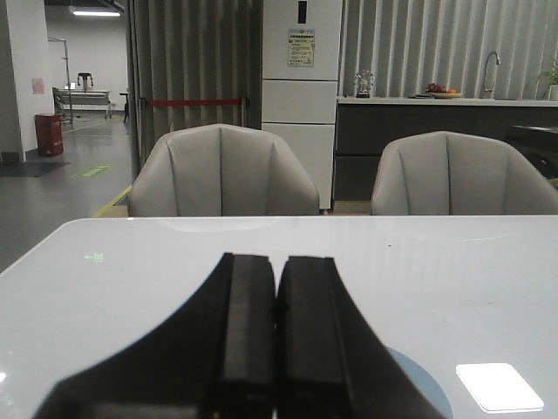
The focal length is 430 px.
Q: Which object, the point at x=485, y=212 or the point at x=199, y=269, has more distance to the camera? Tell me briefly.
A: The point at x=485, y=212.
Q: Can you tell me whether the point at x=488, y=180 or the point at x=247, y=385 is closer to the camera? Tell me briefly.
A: The point at x=247, y=385 is in front.
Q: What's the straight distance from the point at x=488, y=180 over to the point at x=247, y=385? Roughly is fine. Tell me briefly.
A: 121 centimeters
